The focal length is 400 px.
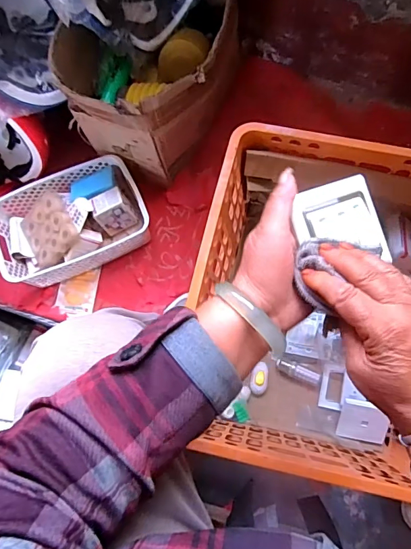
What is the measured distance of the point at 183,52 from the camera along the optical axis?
754 millimetres

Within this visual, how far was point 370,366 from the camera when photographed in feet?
0.88

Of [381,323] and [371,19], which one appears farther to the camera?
[371,19]

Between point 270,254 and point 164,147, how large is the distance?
53.9cm

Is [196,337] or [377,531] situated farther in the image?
[377,531]

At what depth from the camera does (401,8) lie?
699mm

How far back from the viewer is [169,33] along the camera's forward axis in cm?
77.8

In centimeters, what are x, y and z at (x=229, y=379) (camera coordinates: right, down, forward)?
(1.9, 7.8, 29.8)

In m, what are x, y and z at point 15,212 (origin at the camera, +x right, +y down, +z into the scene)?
(-0.395, -0.131, 0.896)

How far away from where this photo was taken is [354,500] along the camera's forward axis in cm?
70.8

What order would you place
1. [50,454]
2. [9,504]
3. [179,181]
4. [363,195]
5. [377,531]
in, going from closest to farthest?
[9,504], [50,454], [363,195], [377,531], [179,181]

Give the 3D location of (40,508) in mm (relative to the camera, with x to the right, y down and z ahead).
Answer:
(-96, 138, 248)

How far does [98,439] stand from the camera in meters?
0.28

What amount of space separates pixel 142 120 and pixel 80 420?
1.804ft

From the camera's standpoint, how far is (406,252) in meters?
0.66

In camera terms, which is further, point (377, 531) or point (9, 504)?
point (377, 531)

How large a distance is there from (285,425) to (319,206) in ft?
1.70

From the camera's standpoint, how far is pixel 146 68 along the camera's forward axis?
79.6 centimetres

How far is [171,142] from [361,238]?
528 mm

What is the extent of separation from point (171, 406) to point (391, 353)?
0.510ft

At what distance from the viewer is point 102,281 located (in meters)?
0.88

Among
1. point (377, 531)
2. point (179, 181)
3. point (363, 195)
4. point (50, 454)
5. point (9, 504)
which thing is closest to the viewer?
point (9, 504)

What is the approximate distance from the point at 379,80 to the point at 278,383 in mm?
720
